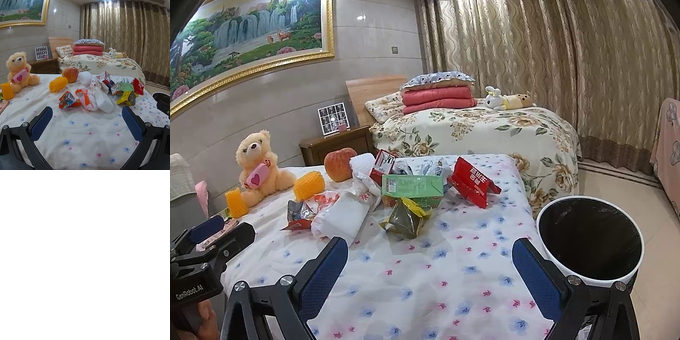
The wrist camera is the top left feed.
If I'm looking through this camera, how far away is the orange-and-white plastic bag @ (86, 100)? (in centimeters) roughly 24.7 cm
i need the depth for the apple @ (70, 74)
(in centimeters) roughly 40.7 cm
Give your best guess for how wide the apple @ (70, 74) is. (in centimeters) roughly 8.3 cm
